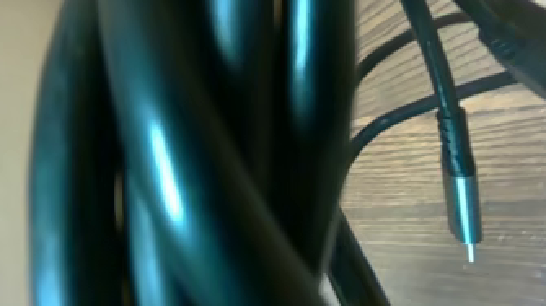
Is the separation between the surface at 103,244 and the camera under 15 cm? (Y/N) Y.
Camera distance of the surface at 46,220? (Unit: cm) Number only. 6.3
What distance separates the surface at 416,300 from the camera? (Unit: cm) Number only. 43.9
